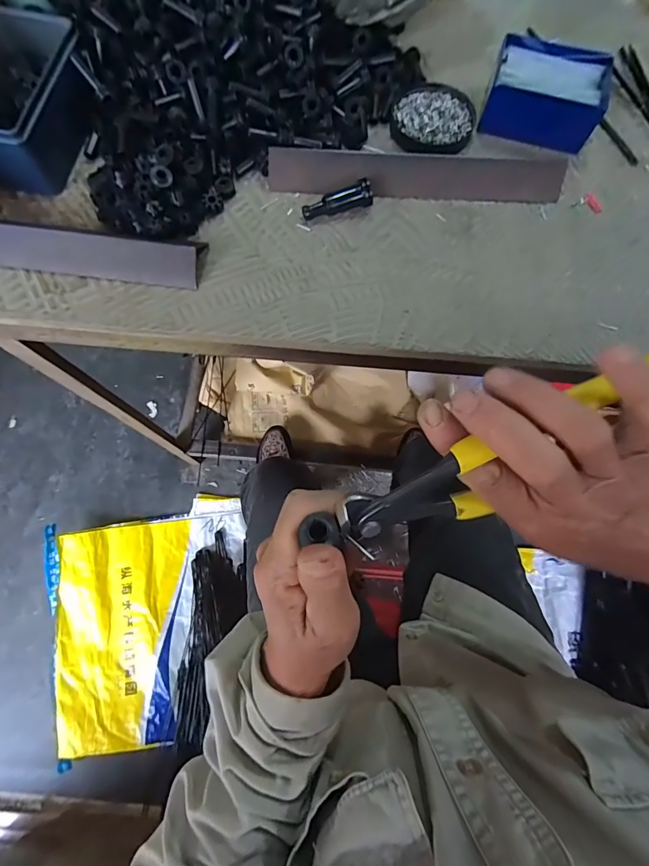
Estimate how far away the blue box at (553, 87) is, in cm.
42.5
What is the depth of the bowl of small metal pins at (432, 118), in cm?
42.2
